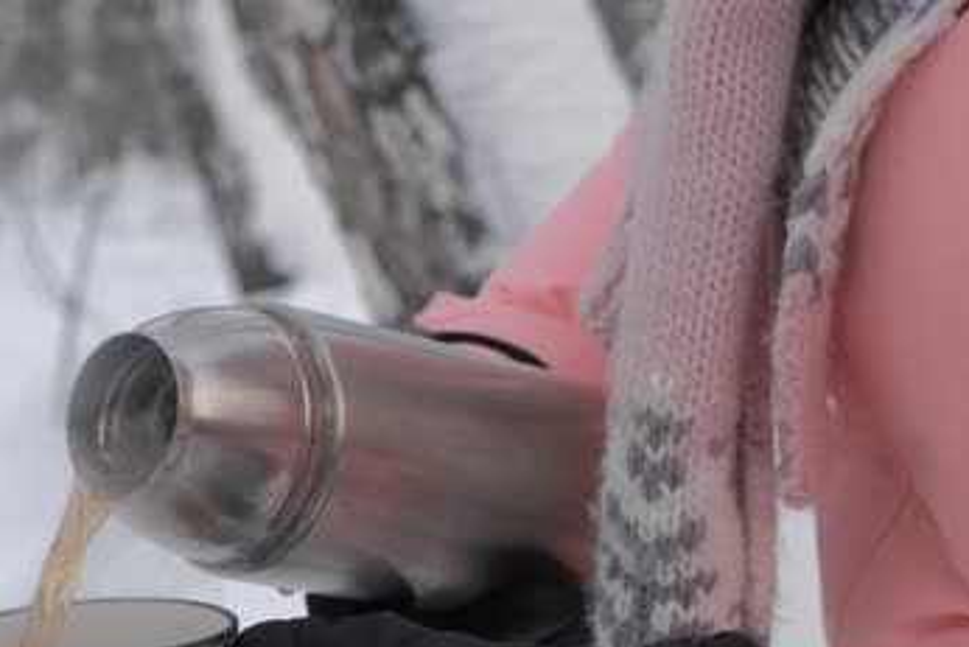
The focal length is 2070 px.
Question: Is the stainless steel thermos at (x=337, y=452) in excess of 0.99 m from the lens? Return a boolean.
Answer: false

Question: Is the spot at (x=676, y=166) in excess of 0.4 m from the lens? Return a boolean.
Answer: true

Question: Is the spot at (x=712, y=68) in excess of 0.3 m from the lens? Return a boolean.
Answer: true

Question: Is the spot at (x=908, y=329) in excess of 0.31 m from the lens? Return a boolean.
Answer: true

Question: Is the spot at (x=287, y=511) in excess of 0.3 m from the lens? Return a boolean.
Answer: true

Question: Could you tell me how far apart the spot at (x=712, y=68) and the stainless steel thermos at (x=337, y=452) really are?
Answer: ~15.6 cm

